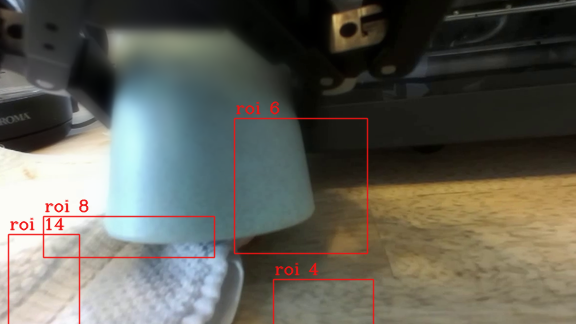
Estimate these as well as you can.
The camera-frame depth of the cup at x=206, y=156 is 11.6 centimeters.
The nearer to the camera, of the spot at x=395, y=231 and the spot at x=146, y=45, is the spot at x=146, y=45.
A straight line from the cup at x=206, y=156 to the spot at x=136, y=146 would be 2.7 centimeters long.
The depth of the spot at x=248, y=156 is 12.0 centimeters.
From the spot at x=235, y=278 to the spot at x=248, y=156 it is 4.6 centimeters.
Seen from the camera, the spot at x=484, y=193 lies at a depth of 18.4 centimeters.
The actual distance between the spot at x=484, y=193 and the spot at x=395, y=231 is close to 5.9 centimeters.
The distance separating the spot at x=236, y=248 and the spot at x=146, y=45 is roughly 8.6 centimeters.
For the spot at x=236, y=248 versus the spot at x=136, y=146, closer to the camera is the spot at x=136, y=146.
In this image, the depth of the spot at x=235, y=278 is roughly 13.1 centimeters.
